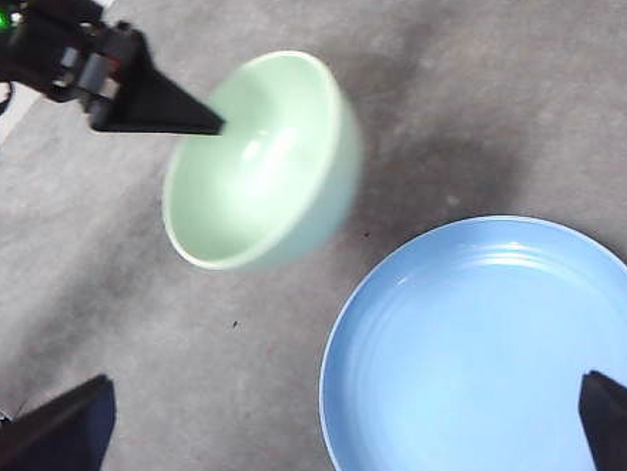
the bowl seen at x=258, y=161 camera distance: 17 inches
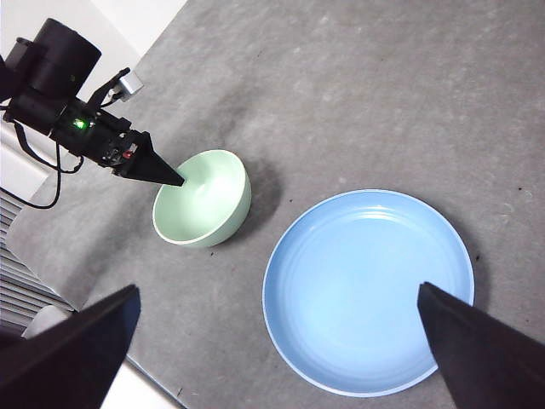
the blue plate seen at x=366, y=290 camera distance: 15 inches
